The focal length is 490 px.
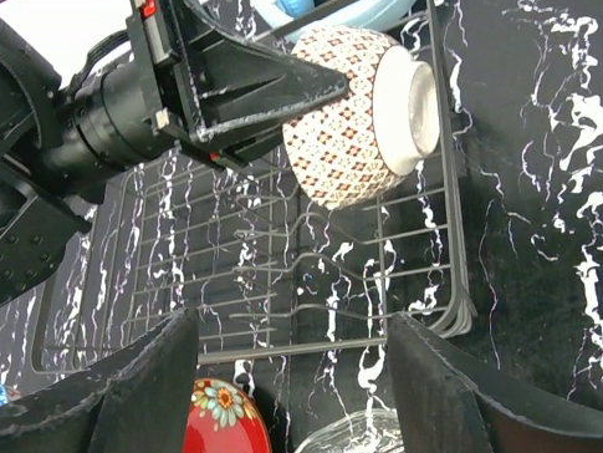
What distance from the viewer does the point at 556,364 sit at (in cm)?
30.3

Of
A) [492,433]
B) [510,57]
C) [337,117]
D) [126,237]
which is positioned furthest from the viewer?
[126,237]

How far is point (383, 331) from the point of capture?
0.377 m

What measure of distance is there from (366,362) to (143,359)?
300 millimetres

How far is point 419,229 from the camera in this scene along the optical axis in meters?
0.390

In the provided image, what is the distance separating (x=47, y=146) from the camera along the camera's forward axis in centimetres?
29.5

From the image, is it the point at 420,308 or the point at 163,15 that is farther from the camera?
the point at 420,308

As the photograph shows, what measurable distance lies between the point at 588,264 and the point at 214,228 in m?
0.354

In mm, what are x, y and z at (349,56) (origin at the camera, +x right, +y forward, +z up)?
(26, 272, 92)

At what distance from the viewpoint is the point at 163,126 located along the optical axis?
253mm

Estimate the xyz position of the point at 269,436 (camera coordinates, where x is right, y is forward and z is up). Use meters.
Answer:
(-0.027, 0.403, -0.178)

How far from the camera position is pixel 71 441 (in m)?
0.065

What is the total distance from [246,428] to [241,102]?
0.903 feet

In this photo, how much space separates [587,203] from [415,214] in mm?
121

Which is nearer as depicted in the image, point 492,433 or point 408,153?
point 492,433

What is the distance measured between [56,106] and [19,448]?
28.5cm

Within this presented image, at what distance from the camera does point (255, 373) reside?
43.3 centimetres

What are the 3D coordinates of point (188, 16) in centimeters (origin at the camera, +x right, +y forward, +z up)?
(-6.4, 27.8, 11.7)

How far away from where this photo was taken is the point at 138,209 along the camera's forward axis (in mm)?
624

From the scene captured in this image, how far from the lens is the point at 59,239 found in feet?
0.980

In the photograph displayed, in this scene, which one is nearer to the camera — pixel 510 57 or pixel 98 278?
pixel 510 57

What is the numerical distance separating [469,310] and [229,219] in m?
0.279

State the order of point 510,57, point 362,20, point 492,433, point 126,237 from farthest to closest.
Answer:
point 126,237
point 362,20
point 510,57
point 492,433
